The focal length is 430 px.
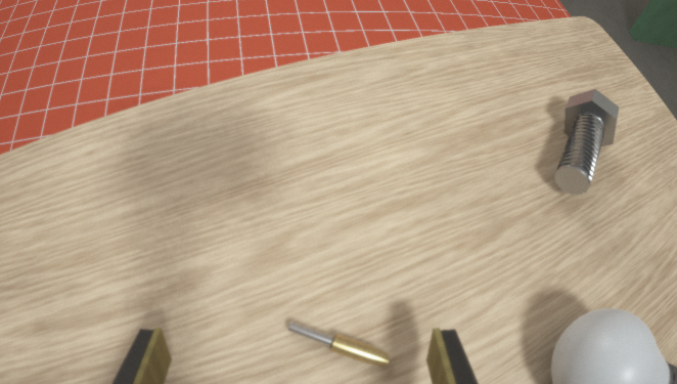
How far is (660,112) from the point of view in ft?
0.863

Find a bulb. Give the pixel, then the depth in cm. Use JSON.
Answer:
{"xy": [619, 371], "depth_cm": 12.3}

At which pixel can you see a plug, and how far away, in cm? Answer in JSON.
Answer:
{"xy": [343, 345], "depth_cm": 15.3}

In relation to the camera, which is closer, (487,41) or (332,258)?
(332,258)

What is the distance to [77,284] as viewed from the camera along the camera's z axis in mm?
154

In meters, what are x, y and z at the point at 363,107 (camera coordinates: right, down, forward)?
(0.013, -0.043, 0.217)

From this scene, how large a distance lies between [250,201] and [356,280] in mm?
57

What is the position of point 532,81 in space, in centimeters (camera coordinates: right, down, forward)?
(12.3, -7.0, 24.8)

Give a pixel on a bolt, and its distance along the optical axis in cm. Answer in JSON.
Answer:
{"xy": [585, 138], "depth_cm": 20.0}

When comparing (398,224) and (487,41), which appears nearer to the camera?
(398,224)

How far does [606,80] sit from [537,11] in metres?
0.076

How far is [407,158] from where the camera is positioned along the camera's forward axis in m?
0.206

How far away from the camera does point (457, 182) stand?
0.203 meters

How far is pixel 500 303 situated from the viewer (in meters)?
0.176

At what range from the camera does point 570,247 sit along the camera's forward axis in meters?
0.195

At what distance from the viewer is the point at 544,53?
0.871ft

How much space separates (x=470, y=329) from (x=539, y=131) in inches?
4.92

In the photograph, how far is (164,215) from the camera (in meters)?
0.174

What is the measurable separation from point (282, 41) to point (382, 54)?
2.28 inches
